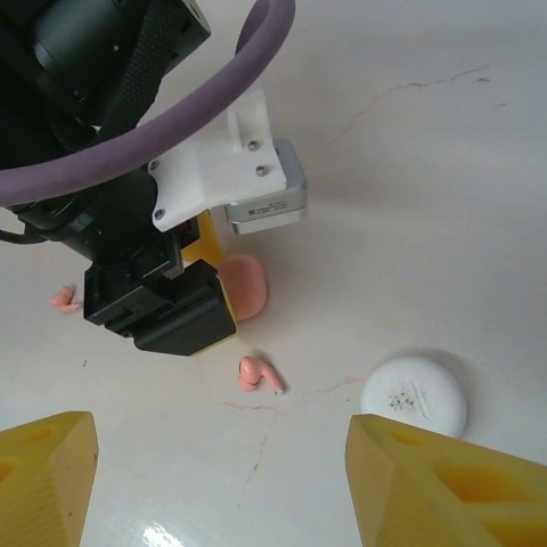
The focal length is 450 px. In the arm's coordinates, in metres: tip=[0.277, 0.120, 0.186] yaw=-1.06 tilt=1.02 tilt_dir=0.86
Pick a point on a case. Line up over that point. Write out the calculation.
Case: pixel (243, 286)
Spot straight below the gripper: (385, 472)
Error right in the image ≈ -0.070 m
Error up in the image ≈ 0.114 m
Image right, in the arm's axes = (cos(yaw), sin(yaw)) = (cos(-1.06), sin(-1.06)) = (0.489, -0.872)
Image up, in the arm's axes = (-sin(yaw), cos(yaw)) = (0.872, 0.489)
Move = error right × image right + error up × image up = -0.070 × (0.489, -0.872) + 0.114 × (0.872, 0.489) = (0.065, 0.117) m
New position = tip + move = (0.277, 0.120) + (0.065, 0.117) = (0.342, 0.237) m
Distance to move = √(0.065² + 0.117²) = 0.134 m
Lined up to begin with (within 0.02 m)? 0.134 ≥ 0.02, so no
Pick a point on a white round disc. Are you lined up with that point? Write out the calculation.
White round disc: pixel (414, 393)
Spot straight below the gripper: (385, 472)
Error right in the image ≈ 0.023 m
Error up in the image ≈ 0.034 m
Image right, in the arm's axes = (cos(yaw), sin(yaw)) = (cos(-1.06), sin(-1.06)) = (0.489, -0.872)
Image up, in the arm's axes = (-sin(yaw), cos(yaw)) = (0.872, 0.489)
Move = error right × image right + error up × image up = 0.023 × (0.489, -0.872) + 0.034 × (0.872, 0.489) = (0.041, -0.003) m
New position = tip + move = (0.277, 0.120) + (0.041, -0.003) = (0.318, 0.117) m
Distance to move = √(0.041² + (-0.003)²) = 0.041 m
Lined up (within 0.02 m)? 0.041 ≥ 0.02, so no
